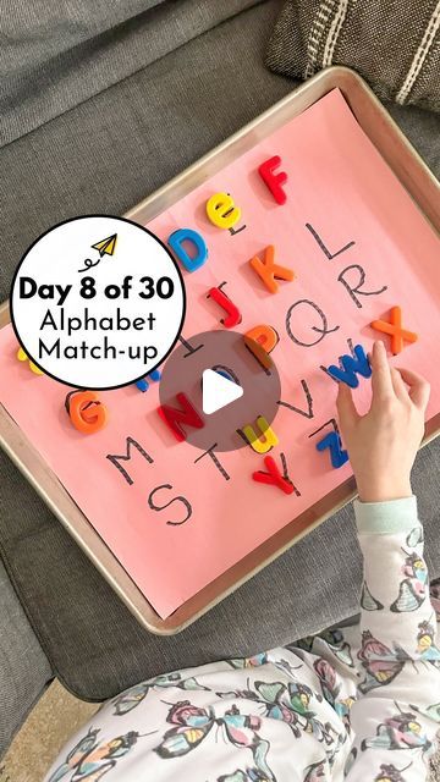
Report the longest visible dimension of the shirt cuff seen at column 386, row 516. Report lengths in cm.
My estimate is 5.4 centimeters.

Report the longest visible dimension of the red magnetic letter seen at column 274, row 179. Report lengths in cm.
My estimate is 4.1 centimeters.

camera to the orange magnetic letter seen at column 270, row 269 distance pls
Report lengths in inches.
The camera is 38.6 inches from the orange magnetic letter seen at column 270, row 269.

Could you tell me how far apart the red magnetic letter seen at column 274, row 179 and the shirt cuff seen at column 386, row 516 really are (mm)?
Just about 325 millimeters.

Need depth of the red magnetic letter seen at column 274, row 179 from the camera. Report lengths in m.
0.983 meters.

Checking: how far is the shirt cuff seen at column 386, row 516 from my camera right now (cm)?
The depth is 95.1 centimeters.

